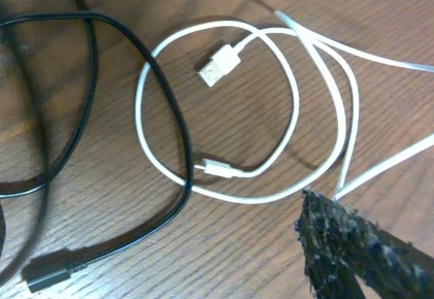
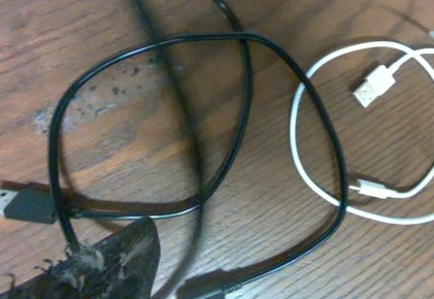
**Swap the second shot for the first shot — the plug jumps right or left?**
left

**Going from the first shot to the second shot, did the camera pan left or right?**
left

